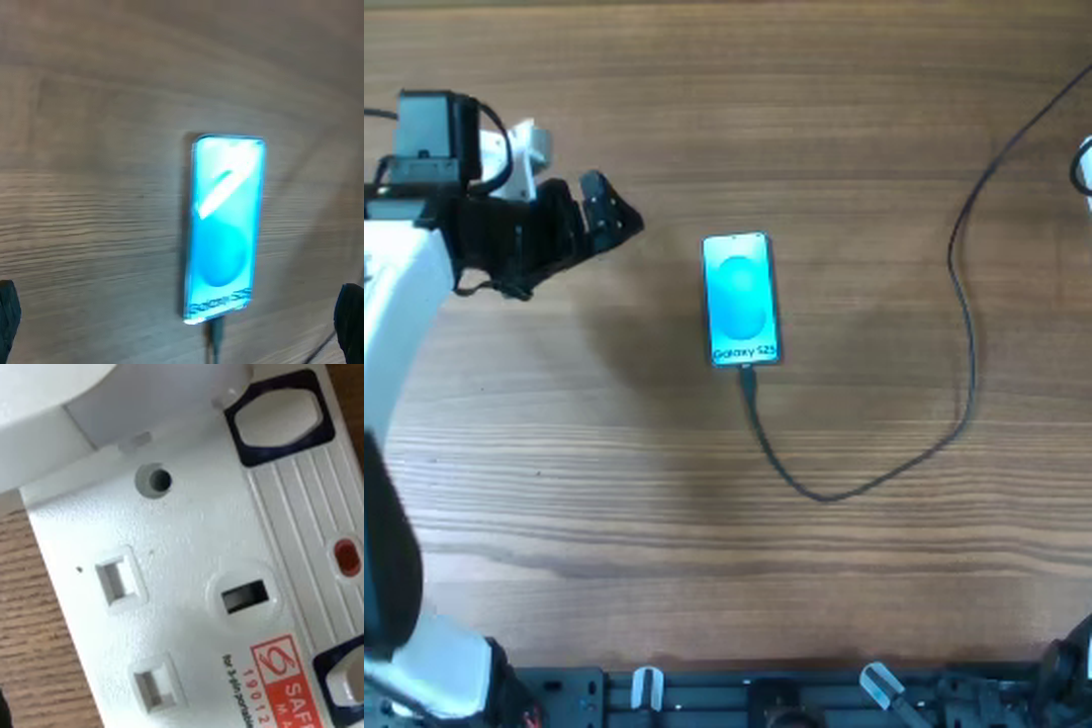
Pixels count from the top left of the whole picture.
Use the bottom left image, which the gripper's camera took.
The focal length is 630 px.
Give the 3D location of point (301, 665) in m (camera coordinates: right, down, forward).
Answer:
(0.023, 0.023, 0.122)

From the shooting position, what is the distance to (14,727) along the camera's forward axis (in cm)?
16.1

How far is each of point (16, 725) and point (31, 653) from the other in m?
0.02

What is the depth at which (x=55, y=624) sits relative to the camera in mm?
157

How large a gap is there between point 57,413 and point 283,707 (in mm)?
69

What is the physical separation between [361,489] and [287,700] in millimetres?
43

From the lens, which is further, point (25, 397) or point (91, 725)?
point (91, 725)

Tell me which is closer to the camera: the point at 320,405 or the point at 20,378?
the point at 20,378

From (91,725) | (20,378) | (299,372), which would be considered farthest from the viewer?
(91,725)

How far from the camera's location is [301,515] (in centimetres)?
12.0

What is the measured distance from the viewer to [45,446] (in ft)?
0.31

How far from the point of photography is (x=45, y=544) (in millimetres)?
129

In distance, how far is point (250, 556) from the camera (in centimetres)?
12.2

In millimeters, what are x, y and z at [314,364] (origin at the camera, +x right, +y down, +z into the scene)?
(25, -35, 116)

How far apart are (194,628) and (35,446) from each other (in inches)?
1.90

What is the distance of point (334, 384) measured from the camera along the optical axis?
13.9 centimetres

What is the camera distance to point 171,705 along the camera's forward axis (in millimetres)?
128
